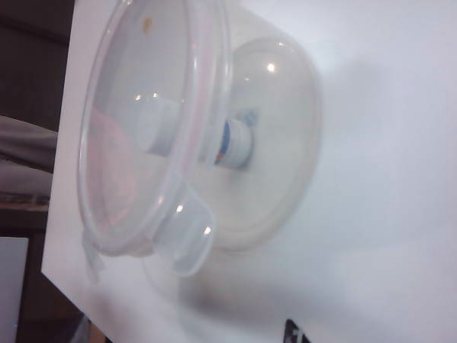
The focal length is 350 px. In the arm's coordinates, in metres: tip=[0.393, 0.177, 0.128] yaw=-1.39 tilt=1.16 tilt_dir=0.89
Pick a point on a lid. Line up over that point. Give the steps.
Lid: pixel (159, 89)
Where the gripper would land: (381, 301)
Gap right in the picture: about -0.082 m
Gap up in the picture: about 0.109 m
Picture right, in the arm's axes = (cos(yaw), sin(yaw)) = (cos(-1.39), sin(-1.39)) = (0.180, -0.984)
Picture up, in the arm's axes = (-sin(yaw), cos(yaw)) = (0.984, 0.180)
Move = gap right * picture right + gap up * picture up = -0.082 * (0.180, -0.984) + 0.109 * (0.984, 0.180) = (0.092, 0.100) m
New position = tip + move = (0.393, 0.177) + (0.092, 0.100) = (0.485, 0.277) m
Distance to move = sqrt(0.092^2 + 0.100^2) = 0.136 m
Lined up before the move (within 0.02 m)? 0.136 >= 0.02, so no
